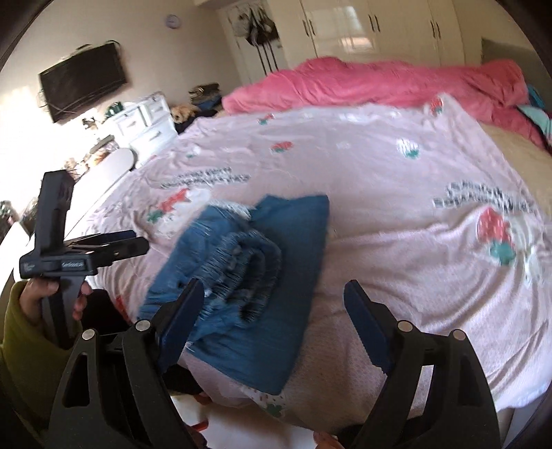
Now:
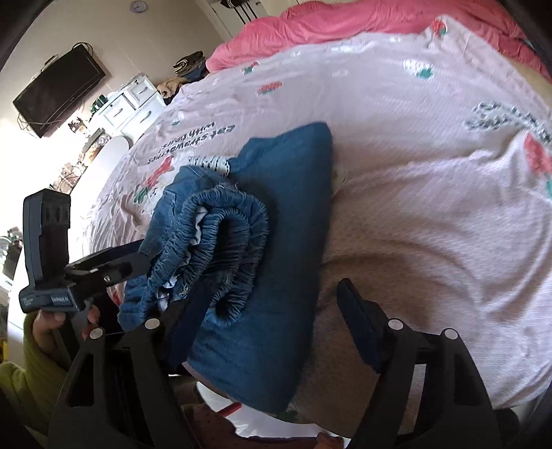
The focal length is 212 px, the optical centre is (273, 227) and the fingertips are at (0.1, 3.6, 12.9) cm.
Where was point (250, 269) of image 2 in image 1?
[266, 291]
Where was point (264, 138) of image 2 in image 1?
[279, 198]
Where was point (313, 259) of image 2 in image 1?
[308, 290]
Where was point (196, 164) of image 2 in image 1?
[221, 206]
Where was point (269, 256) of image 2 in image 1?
[279, 284]
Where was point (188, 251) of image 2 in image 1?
[223, 272]
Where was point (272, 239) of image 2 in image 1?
[282, 273]
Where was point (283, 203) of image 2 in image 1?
[292, 250]
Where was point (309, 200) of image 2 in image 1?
[309, 250]
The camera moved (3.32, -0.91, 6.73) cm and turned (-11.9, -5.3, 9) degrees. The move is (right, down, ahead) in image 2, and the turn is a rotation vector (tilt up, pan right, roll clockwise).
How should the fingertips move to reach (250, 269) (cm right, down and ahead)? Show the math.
In image 1: (266, 291)
Lens distortion: small
Without the rotation = (266, 291) rotated by (11.9, 5.3, -9) degrees = (292, 244)
Shift in x = 292 - 250 = 42 px
Pixels from centre = 292 - 273 = 19 px
Depth = (focal length · move right - pixels from centre · move ahead) / shift = (212 · 3.32 - 19 · 6.73) / 42 = (703.84 - 127.87) / 42 = 575.97 / 42 = 13.7 cm
Right of the camera = (x - centre x) · depth / focal length = (250 - 273) · 13.7 / 212 = -1.5 cm
Down from the camera = (y - centre y) · depth / focal length = (269 - 227) · 13.7 / 212 = 2.7 cm
From the fingertips = (right, down, depth) - fingertips = (-1.5, 2.7, 13.7) - (0.1, 3.6, 12.9) = (-1.6, -0.9, 0.8) cm
Between the fingers? maybe
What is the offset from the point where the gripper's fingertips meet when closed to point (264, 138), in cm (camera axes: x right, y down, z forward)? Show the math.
In image 1: (279, 198)
Lens distortion: small
Without the rotation = (279, 198) rotated by (11.9, 5.3, -9) degrees = (291, 149)
Shift in x = 291 - 264 = 27 px
Pixels from centre = 291 - 273 = 18 px
Depth = (focal length · move right - pixels from centre · move ahead) / shift = (212 · 3.32 - 18 · 6.73) / 27 = (703.84 - 121.14) / 27 = 582.7 / 27 = 21.6 cm
Right of the camera ≈ -1.0 cm
Down from the camera ≈ -9.7 cm
From the fingertips = (right, down, depth) - fingertips = (-1.0, -9.7, 21.6) - (0.1, 3.6, 12.9) = (-1.1, -13.3, 8.7) cm
Between the fingers? no
